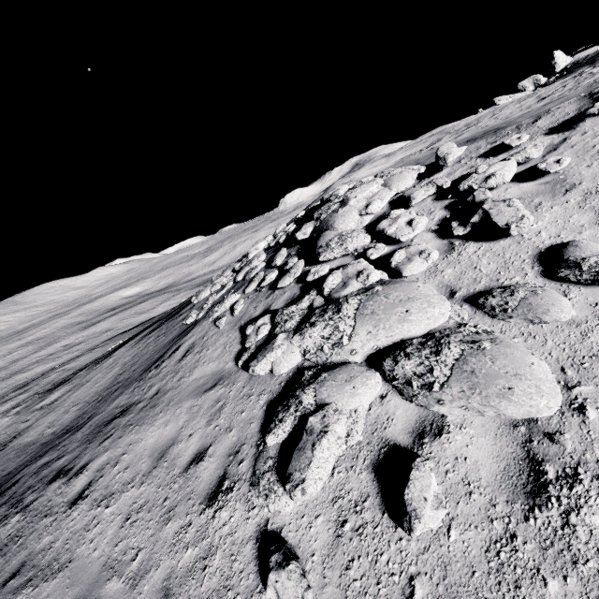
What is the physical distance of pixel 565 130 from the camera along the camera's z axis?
7.11 m

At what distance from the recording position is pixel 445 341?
4.15m

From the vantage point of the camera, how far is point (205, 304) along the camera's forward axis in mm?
13922

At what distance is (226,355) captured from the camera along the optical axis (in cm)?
810

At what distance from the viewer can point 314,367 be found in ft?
17.8

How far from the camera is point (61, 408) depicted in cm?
1471

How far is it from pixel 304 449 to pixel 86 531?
15.8 feet

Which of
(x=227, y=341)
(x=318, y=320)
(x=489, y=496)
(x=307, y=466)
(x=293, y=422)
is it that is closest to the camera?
(x=489, y=496)

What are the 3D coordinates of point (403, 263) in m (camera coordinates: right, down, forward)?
(2.10, -0.73, 6.03)

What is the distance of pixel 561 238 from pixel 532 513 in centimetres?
411

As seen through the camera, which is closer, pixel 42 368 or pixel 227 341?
pixel 227 341

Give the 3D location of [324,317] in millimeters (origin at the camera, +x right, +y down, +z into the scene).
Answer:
(485, 357, 5859)

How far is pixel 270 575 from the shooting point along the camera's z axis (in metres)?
3.25

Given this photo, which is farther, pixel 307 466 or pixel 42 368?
pixel 42 368

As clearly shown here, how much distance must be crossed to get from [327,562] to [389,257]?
5513 millimetres

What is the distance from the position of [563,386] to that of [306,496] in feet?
10.5

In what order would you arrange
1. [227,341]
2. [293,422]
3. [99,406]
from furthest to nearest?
[99,406]
[227,341]
[293,422]

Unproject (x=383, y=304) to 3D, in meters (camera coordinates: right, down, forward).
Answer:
(1.45, 0.09, 5.19)

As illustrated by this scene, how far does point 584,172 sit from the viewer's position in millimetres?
5633

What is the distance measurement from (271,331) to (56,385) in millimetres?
21569

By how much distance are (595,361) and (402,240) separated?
4151mm

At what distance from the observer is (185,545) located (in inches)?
167

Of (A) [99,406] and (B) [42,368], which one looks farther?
(B) [42,368]
